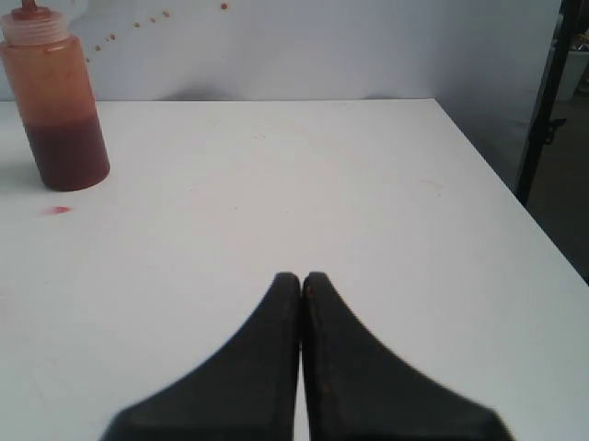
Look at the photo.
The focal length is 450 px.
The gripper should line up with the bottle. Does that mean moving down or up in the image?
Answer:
up
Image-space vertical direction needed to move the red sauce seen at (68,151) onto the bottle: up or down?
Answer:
up
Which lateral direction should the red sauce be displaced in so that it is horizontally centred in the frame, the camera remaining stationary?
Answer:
right
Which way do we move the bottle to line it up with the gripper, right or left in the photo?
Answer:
right
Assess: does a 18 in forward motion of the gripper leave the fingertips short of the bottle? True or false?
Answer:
false
